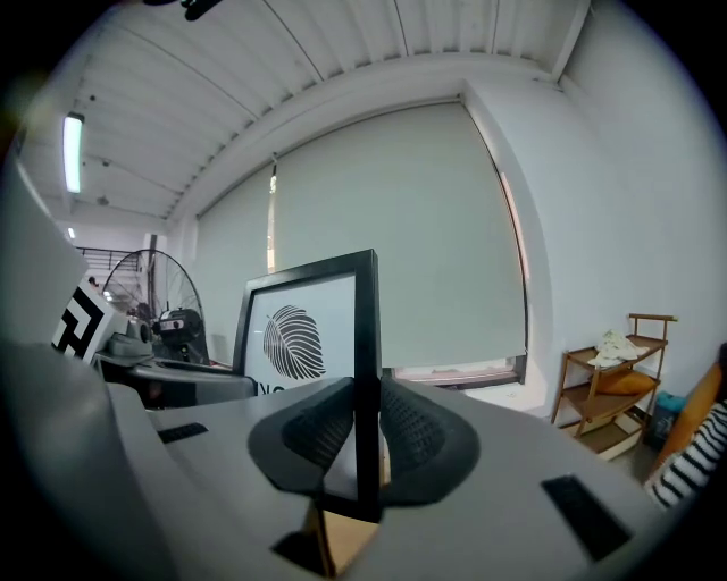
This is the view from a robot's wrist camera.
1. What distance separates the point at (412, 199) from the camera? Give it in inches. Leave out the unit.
45.9
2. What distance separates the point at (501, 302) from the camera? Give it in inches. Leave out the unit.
39.4
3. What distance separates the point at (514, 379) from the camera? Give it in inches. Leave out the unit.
40.6
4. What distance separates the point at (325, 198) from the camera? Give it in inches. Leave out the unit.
54.1
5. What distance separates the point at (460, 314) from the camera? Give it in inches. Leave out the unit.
42.4
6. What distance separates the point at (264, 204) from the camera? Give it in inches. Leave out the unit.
63.3
